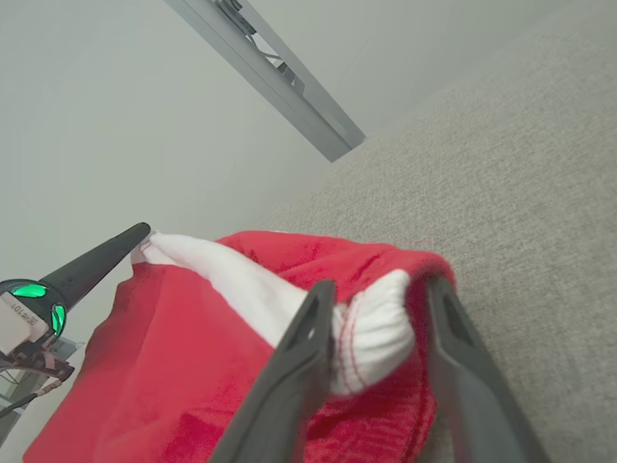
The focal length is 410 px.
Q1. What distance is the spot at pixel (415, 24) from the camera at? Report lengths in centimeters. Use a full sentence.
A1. The estimated depth of the spot at pixel (415, 24) from the camera is 48.1cm.

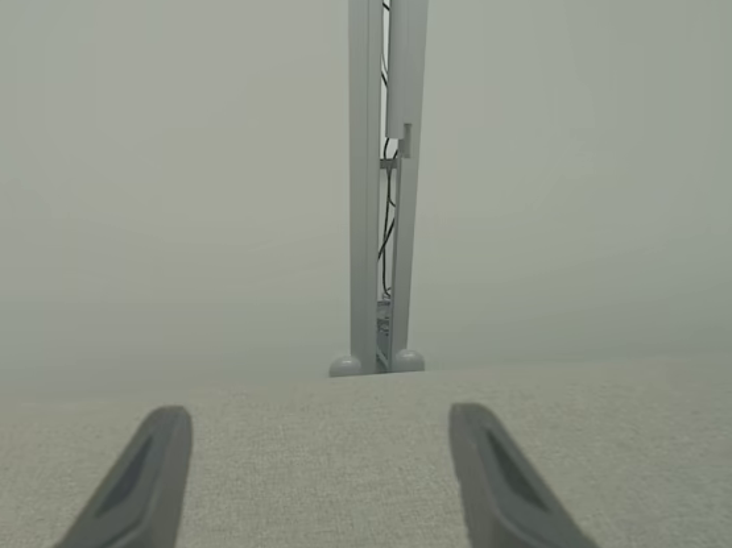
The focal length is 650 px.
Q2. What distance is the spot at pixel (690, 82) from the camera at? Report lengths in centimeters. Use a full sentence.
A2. The estimated depth of the spot at pixel (690, 82) from the camera is 70.6cm.

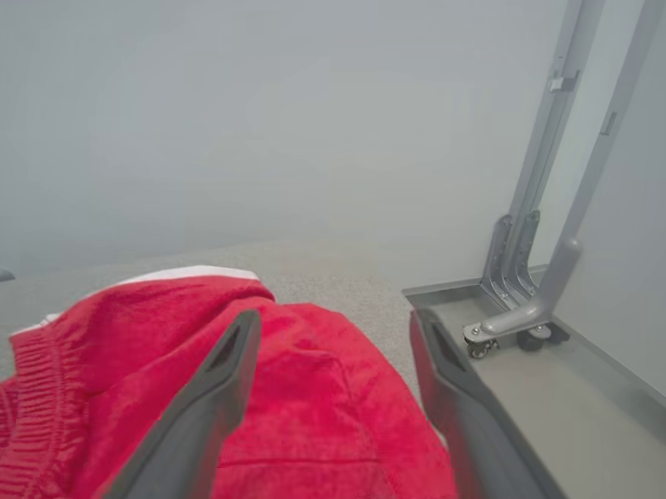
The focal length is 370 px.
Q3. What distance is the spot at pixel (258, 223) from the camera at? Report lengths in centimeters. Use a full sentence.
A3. The estimated depth of the spot at pixel (258, 223) from the camera is 66.4cm.

